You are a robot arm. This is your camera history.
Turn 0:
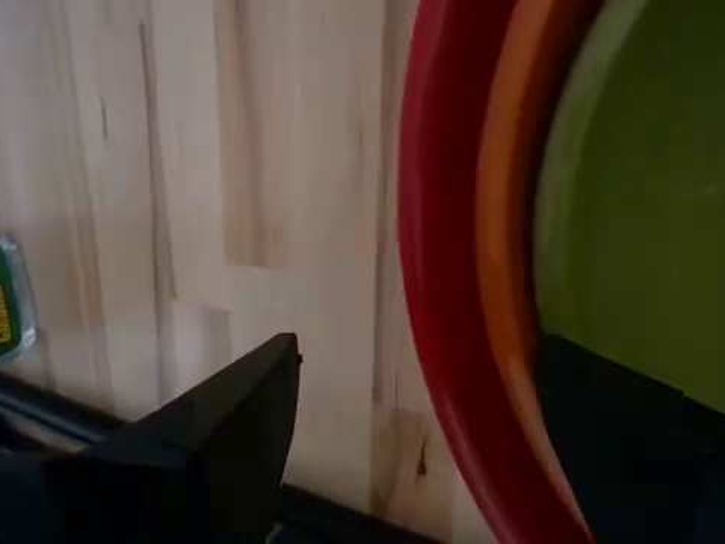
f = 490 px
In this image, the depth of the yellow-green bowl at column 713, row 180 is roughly 118 mm.
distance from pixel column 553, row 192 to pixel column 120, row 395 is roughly 345 mm
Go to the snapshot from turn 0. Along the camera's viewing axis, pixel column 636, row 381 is 80 mm out.
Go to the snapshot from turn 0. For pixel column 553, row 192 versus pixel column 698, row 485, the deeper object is pixel column 553, row 192.
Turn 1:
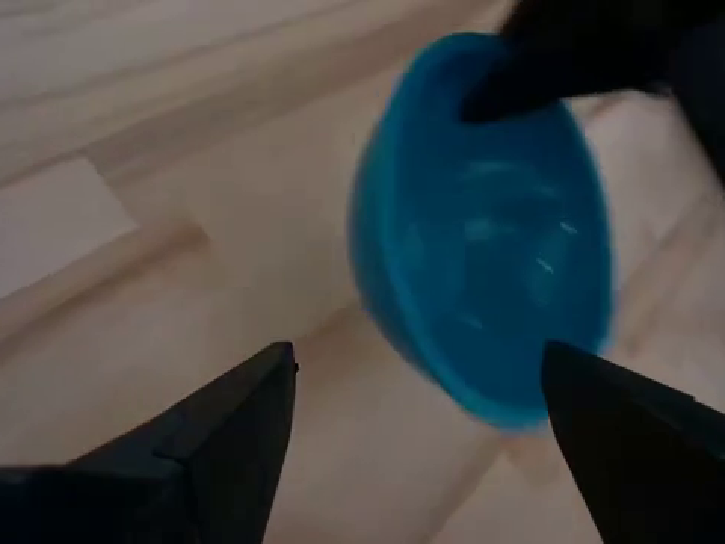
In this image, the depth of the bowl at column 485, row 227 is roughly 227 mm.
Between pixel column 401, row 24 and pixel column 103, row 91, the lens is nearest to pixel column 103, row 91.
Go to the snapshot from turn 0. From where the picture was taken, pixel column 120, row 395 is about 353 mm away.
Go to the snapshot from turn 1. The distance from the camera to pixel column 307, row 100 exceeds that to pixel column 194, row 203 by 41 mm.
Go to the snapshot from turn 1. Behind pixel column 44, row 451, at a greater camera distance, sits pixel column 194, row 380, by 32 mm.
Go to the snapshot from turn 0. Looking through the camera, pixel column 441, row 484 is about 244 mm away.
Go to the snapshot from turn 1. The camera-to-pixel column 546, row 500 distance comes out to 326 mm.
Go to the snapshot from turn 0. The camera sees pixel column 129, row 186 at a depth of 302 mm.
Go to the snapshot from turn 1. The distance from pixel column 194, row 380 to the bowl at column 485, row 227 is 157 mm.
